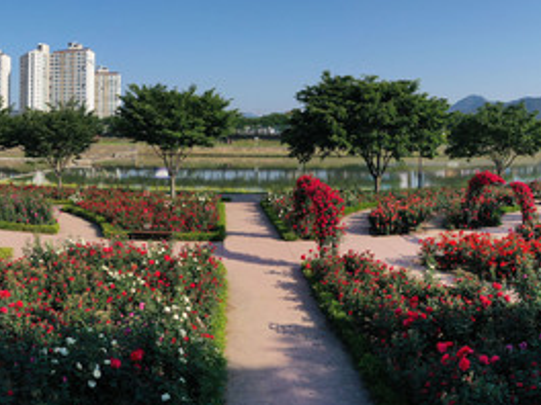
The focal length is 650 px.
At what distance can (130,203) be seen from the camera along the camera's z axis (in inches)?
743

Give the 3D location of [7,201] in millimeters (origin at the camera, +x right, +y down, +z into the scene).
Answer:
(-7165, -30, 16907)

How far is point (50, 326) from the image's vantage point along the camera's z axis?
713 centimetres

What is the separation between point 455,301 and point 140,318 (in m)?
4.18

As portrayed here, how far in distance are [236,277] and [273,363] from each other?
4.21m

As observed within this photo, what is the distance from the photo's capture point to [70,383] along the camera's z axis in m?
6.16

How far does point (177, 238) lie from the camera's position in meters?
15.6

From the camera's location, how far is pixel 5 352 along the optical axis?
6.12 m

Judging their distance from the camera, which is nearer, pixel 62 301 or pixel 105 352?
pixel 105 352

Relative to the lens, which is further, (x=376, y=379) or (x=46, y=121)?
(x=46, y=121)

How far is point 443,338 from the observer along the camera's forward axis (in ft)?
26.8

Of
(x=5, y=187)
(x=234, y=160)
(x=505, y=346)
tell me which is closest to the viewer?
(x=505, y=346)

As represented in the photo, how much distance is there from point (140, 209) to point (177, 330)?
1094 cm

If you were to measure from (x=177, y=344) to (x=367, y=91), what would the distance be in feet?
57.8

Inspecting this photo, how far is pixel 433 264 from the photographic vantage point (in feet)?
38.9

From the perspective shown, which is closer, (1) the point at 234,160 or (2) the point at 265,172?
(2) the point at 265,172

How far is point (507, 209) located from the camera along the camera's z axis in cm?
2150

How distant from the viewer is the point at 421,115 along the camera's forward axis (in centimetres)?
2416

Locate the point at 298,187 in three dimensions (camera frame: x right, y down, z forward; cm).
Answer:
(55, -33, 1413)

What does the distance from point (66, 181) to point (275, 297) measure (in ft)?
94.6

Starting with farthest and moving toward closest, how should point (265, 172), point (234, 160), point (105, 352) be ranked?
point (234, 160) → point (265, 172) → point (105, 352)

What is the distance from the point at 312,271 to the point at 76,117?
17.2 meters

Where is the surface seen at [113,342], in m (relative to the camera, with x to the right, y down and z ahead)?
(-1.57, 1.39, 6.30)
